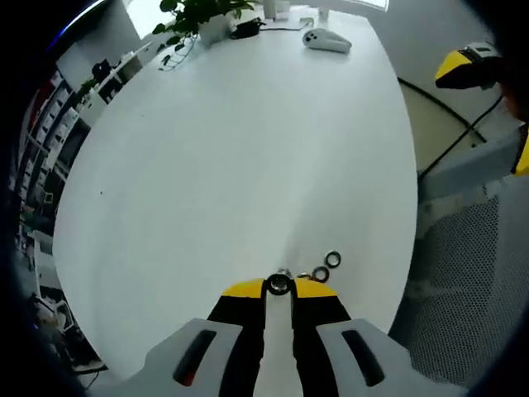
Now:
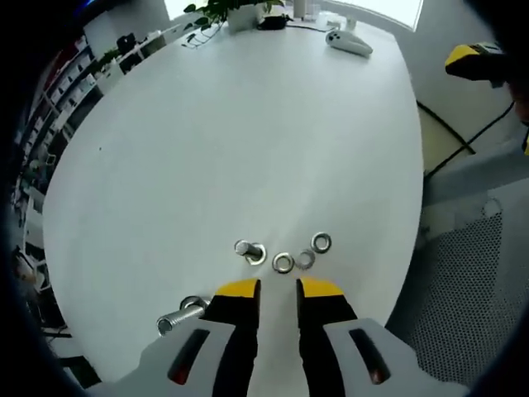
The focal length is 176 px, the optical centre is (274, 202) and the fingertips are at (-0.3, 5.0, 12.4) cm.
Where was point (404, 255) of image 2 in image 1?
[404, 258]
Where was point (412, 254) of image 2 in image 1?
[412, 256]
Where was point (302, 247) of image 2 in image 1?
[316, 264]
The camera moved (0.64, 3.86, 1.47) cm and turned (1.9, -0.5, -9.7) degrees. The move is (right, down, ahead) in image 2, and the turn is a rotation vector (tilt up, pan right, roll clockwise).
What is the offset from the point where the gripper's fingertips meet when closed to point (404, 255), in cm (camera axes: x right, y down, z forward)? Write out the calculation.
Match in image 1: (404, 258)
Lens distortion: too large to triangulate
Estimated depth ~ 14.8 cm
Right of the camera ~ 14.3 cm
Down from the camera ~ 5.9 cm
Offset = (right, down, depth) - fingertips = (14.3, 5.9, 14.8) - (-0.3, 5.0, 12.4) = (14.6, 0.9, 2.4) cm
Between the fingers? no
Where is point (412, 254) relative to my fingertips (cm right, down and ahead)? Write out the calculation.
Match in image 1: (412, 256)
Lens distortion: too large to triangulate
Estimated depth ~ 14.7 cm
Right of the camera ~ 15.6 cm
Down from the camera ~ 5.9 cm
Offset = (right, down, depth) - fingertips = (15.6, 5.9, 14.7) - (-0.3, 5.0, 12.4) = (15.9, 0.9, 2.3) cm
Between the fingers? no
